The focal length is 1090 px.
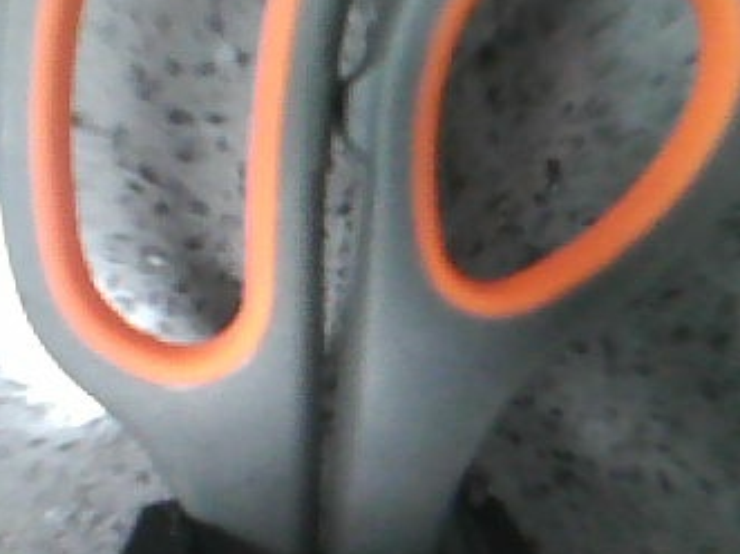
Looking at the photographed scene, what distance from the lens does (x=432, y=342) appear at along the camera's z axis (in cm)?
10.9

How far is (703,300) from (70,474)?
0.092 metres

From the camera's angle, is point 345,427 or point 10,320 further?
point 10,320

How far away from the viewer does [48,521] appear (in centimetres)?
15.2

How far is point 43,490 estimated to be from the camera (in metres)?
0.152

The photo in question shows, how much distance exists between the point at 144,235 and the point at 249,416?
1.83 inches

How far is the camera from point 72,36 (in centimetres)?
11.0

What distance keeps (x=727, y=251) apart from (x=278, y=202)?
76mm

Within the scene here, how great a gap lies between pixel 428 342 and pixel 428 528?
19mm

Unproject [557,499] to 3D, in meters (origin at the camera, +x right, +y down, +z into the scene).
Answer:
(0.026, 0.031, 0.155)

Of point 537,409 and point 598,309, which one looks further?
point 537,409

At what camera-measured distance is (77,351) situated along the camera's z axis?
110 millimetres

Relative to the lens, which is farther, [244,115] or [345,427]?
[244,115]

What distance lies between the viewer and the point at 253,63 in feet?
0.483

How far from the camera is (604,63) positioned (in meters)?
0.152

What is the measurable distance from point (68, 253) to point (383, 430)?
0.036 metres

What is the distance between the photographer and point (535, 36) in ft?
0.494

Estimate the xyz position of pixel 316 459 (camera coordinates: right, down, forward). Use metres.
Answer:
(-0.005, 0.019, 0.111)

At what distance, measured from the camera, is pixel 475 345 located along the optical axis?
0.361 ft

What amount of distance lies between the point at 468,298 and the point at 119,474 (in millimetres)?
67

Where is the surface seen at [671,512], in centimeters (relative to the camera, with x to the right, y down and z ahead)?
(4.3, 3.4, 15.8)
